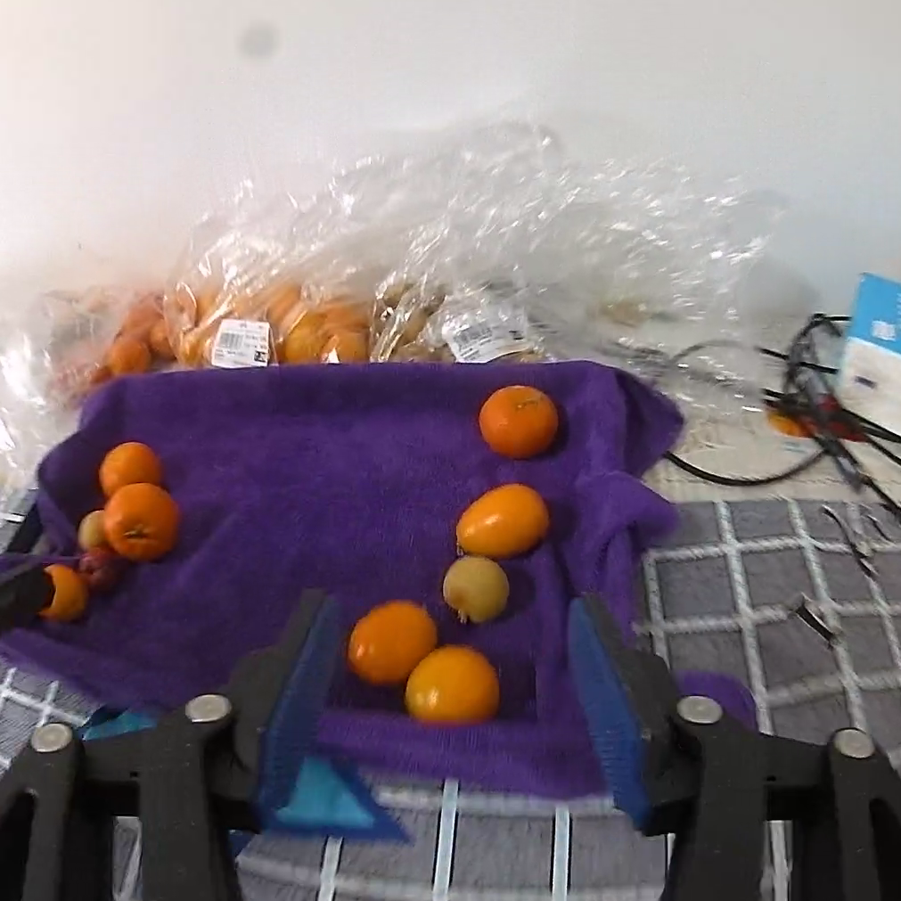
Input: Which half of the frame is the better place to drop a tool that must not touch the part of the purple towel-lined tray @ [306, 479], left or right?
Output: right
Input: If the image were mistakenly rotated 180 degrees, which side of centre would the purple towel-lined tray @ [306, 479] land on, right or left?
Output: right
